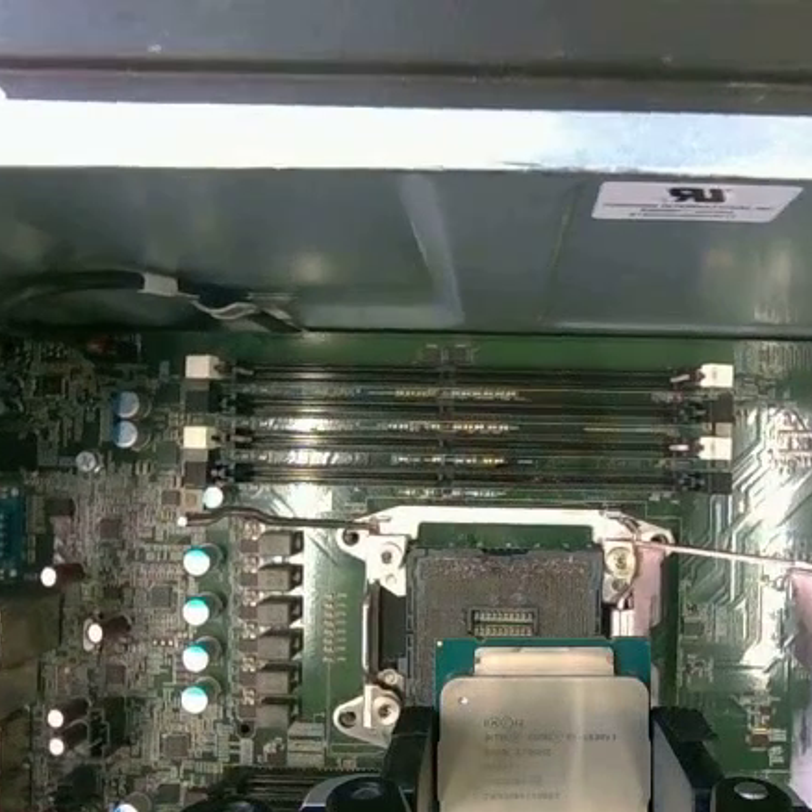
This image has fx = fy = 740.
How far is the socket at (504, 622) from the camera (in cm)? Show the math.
Real size ≈ 5.9 cm
Opposite edges: (406, 624), (601, 622)
Apparent size = √((601 - 406)² + (624 - 622)²) = 195 px
Distance = focal length × real size / apparent size = 740 × 5.9 / 195 = 22.4 cm
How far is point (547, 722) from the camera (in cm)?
15.1
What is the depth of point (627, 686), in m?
0.153
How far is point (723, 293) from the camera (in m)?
0.177
